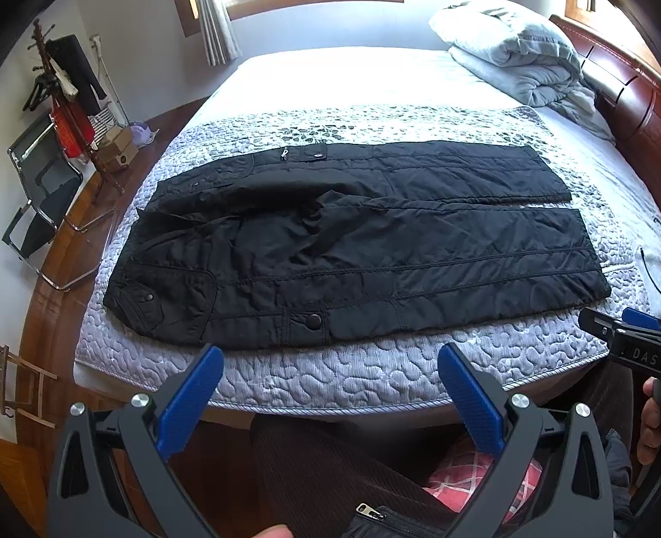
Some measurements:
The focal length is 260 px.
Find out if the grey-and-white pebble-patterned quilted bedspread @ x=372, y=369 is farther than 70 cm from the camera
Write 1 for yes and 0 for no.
0
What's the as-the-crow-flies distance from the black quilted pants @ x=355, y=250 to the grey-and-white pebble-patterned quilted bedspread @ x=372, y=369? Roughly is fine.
16 cm
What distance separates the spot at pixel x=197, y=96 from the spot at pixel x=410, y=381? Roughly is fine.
253 cm
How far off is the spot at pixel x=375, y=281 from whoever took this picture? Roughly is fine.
33 cm
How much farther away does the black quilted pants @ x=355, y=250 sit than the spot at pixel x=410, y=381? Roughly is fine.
9 cm
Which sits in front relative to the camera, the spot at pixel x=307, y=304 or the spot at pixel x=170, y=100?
the spot at pixel x=307, y=304
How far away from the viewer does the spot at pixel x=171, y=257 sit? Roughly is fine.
37 cm
